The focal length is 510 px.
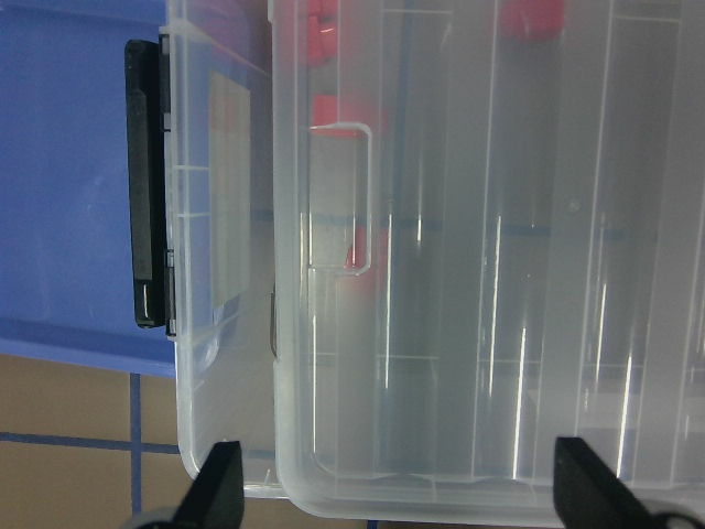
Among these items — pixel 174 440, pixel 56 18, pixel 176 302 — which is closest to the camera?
pixel 176 302

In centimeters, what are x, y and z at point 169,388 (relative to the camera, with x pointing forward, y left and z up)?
(48.8, 17.8, -11.6)

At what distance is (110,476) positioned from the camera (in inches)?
20.05

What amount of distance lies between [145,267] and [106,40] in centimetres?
24.4

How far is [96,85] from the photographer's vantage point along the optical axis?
0.45 m

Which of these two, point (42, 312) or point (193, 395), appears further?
point (42, 312)

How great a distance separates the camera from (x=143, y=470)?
0.51 m

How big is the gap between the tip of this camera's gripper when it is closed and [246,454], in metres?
0.21

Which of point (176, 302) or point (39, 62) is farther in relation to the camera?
point (39, 62)

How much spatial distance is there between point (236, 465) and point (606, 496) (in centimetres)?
9.3

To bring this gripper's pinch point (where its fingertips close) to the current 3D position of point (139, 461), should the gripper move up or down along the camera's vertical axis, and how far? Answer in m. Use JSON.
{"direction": "down", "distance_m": 0.135}

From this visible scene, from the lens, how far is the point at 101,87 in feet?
1.46

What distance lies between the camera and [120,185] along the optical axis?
45.8 cm

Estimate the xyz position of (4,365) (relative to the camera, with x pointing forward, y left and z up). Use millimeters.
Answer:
(492, 339, -96)

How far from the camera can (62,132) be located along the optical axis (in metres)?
0.45

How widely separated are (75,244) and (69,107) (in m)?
0.12

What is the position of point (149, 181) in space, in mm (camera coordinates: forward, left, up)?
(310, 125, 52)

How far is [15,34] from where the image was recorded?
44.1cm

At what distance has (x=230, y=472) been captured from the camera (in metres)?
0.13

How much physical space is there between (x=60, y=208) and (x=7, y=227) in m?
0.05

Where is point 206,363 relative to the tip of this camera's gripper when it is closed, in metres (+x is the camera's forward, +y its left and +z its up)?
(0.163, 0.107, -0.004)

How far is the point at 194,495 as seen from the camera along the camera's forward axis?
116 mm

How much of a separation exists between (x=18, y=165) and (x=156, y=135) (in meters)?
0.24

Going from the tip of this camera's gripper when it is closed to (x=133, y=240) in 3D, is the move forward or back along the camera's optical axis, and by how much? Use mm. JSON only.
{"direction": "forward", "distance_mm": 158}

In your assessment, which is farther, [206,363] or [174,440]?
[174,440]

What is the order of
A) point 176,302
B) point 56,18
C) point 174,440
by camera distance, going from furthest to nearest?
point 174,440
point 56,18
point 176,302

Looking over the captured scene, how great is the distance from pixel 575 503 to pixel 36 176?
0.50 m
